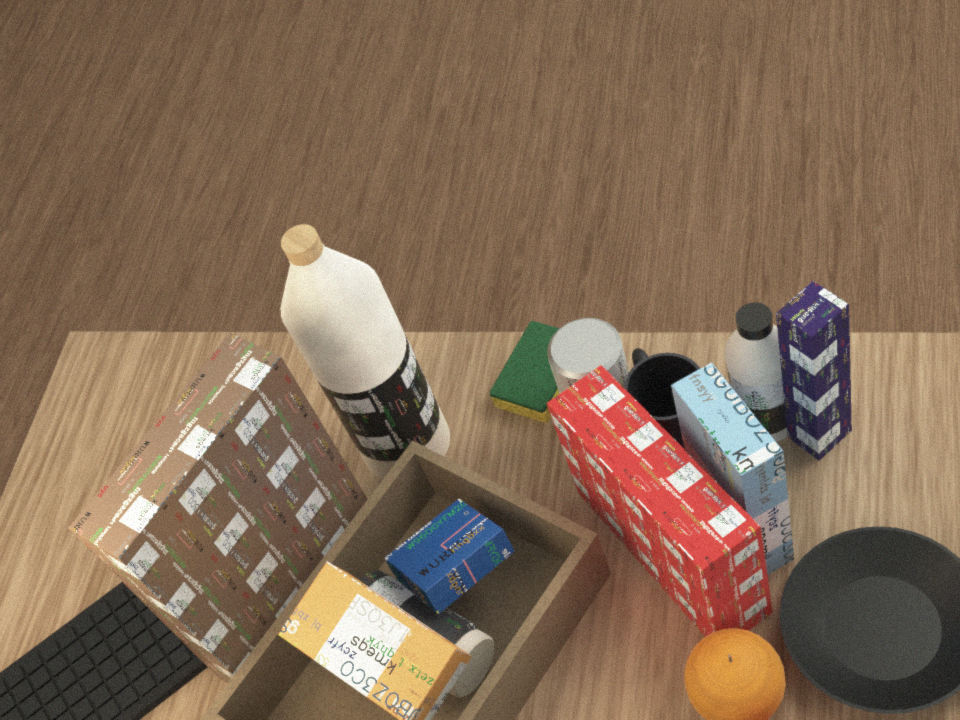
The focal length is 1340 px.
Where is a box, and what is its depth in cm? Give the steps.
Location: (816, 369)
Edge pixels: (781, 372), (849, 369)
Size in the image = sqrt((849 - 781)^2 + (372 - 369)^2) = 68 px
Real size: about 5.6 cm
Distance from the camera = focal length * real size / size in the image = 1340 * 5.6 / 68 = 110.4 cm
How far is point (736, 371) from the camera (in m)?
1.139
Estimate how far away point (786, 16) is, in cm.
265.0
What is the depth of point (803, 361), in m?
1.083
